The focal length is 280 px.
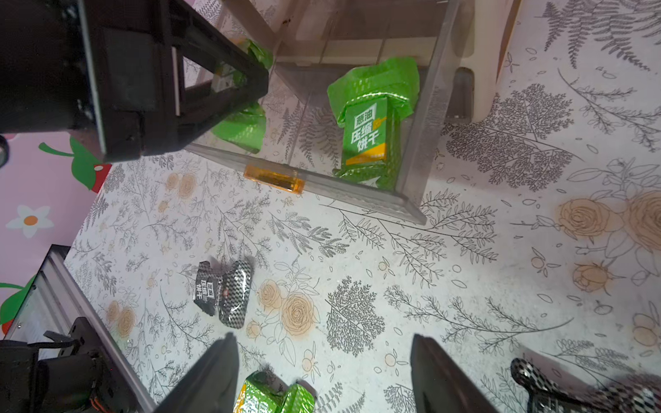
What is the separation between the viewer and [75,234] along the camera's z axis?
580 millimetres

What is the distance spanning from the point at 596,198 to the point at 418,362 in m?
0.214

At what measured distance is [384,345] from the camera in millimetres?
248

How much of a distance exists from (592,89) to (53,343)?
61.3cm

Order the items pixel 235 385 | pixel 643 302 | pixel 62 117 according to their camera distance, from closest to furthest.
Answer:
pixel 235 385
pixel 62 117
pixel 643 302

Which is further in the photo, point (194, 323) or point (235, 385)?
point (194, 323)

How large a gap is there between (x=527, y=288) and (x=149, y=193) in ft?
1.689

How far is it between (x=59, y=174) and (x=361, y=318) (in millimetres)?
635

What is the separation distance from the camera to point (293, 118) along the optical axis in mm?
365

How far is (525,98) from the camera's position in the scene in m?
0.249

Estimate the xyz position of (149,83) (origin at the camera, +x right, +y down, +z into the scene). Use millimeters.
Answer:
(-75, -48, 112)

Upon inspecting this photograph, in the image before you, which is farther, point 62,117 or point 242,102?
point 242,102

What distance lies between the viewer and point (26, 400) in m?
0.297

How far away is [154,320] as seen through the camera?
0.379 meters

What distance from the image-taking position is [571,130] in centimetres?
22.9

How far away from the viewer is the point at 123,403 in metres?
0.348

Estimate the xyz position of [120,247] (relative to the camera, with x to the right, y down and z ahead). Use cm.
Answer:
(-35.0, 6.2, 45.6)

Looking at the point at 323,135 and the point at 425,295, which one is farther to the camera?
the point at 323,135

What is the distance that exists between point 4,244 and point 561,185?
829 mm

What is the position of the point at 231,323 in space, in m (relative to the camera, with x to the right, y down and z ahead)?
(-0.112, 0.123, 0.316)

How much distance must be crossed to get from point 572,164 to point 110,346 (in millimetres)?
579

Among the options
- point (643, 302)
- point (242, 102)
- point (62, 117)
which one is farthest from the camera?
point (643, 302)

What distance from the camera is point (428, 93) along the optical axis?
12.9 centimetres
